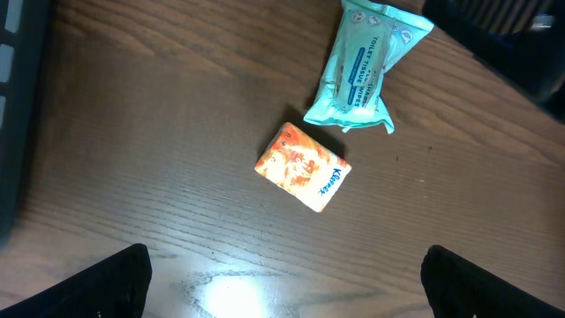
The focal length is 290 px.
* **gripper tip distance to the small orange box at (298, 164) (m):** 0.16
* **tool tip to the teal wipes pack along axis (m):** 0.20
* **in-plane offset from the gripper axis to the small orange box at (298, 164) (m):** 0.01 right, 0.04 down
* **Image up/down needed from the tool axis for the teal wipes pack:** up
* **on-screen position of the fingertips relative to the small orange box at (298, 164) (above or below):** below
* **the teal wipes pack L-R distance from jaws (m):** 0.08 right
